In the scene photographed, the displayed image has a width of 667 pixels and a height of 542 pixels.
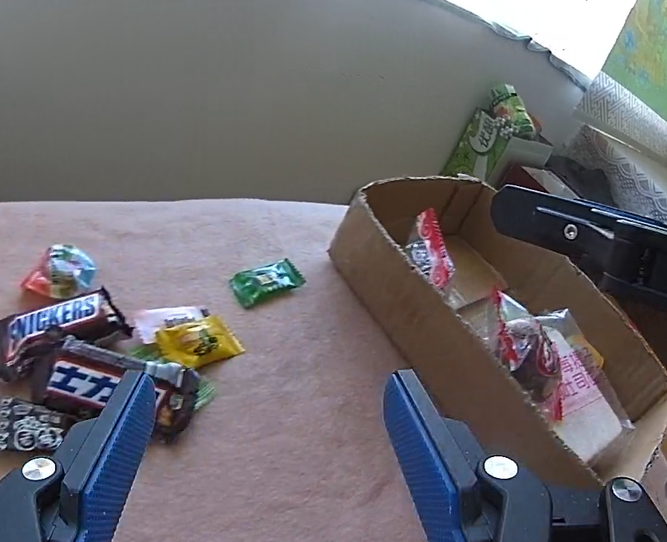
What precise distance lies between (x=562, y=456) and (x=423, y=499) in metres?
0.16

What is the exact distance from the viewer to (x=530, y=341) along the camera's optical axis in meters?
0.23

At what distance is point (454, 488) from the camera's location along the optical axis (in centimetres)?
7.3

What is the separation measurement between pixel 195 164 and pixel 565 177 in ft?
2.80

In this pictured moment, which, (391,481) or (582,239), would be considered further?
(391,481)

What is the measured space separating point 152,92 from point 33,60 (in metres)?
0.19

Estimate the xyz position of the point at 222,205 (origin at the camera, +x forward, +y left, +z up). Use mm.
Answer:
(342, 85, 51)

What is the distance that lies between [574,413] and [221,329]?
0.738 feet

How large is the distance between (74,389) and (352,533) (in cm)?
14.7

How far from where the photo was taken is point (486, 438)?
24.1 centimetres

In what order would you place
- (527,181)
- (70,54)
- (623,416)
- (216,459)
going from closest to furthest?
(216,459) → (623,416) → (70,54) → (527,181)

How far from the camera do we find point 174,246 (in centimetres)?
29.1

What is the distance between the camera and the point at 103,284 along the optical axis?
0.25 meters

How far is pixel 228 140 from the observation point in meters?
0.74

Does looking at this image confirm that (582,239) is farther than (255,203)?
No

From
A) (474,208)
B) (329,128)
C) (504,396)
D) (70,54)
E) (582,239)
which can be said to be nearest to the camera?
(582,239)

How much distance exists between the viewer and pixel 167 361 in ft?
0.73

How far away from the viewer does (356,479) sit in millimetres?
219

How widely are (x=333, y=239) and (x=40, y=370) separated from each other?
0.705ft

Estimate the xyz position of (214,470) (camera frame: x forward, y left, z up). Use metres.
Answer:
(0.196, 0.054, -0.095)

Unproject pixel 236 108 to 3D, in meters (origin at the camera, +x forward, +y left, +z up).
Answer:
(0.703, 0.154, 0.266)

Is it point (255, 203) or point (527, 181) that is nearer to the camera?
point (255, 203)

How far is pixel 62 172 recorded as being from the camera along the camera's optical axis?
0.63m
